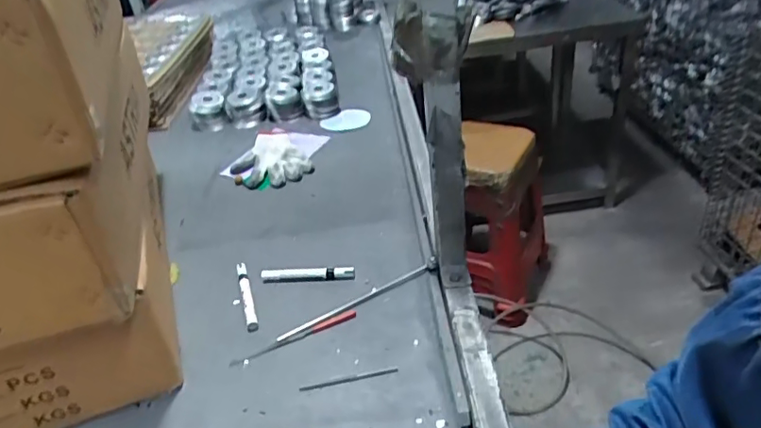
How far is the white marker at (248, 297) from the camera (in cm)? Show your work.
Opposite edges: (240, 263), (253, 331)
Actual size across the view ≈ 10.3 cm
Size in pixels = sqrt((253 - 240)^2 + (331 - 263)^2) = 69 px
Focal length ≈ 560 px
Depth = focal length * actual size / size in pixels = 560 * 10.3 / 69 = 83.6 cm
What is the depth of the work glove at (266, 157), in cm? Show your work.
Opposite edges: (230, 167), (314, 167)
Actual size across the view ≈ 17.5 cm
Size in pixels = 314 - 230 = 84 px
Depth = focal length * actual size / size in pixels = 560 * 17.5 / 84 = 116.7 cm
